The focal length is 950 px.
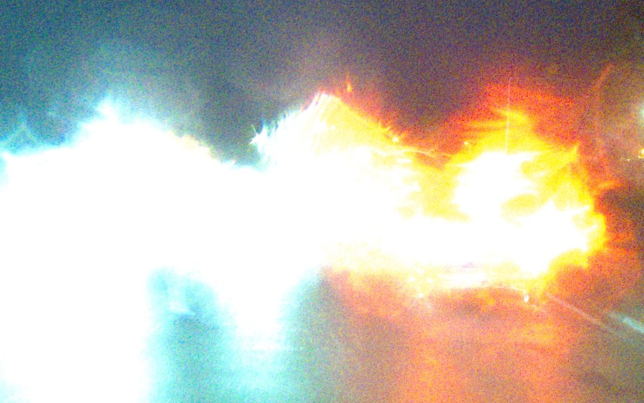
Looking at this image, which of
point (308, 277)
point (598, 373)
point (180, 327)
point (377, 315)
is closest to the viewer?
point (598, 373)

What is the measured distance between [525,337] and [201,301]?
5053 millimetres

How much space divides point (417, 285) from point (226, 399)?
19.1ft

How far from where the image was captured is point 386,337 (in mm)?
10762

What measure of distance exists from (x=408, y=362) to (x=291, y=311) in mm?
4204

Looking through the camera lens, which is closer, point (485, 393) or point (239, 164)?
point (485, 393)

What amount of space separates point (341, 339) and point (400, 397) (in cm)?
309

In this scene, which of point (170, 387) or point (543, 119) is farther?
point (543, 119)

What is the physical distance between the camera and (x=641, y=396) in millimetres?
7591

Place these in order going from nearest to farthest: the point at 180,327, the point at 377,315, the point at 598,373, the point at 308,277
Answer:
the point at 598,373, the point at 180,327, the point at 377,315, the point at 308,277

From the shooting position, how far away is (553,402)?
732cm

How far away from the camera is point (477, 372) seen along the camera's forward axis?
8.51 metres

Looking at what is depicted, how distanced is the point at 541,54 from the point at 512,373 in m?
24.0

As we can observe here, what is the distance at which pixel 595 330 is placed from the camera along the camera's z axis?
11.8 meters

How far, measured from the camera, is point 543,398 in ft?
24.5

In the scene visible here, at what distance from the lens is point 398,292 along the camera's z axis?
12924 millimetres

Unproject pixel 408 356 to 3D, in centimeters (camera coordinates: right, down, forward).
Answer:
(85, 144, 930)

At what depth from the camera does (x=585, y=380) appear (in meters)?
8.19

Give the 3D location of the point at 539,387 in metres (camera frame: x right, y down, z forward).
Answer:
(1.80, 1.47, 7.84)

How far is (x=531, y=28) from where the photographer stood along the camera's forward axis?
102ft

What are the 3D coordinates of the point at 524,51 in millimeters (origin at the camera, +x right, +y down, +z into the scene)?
(6713, -4726, 31306)

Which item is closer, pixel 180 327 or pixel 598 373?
pixel 598 373

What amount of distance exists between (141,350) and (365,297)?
5.90 m
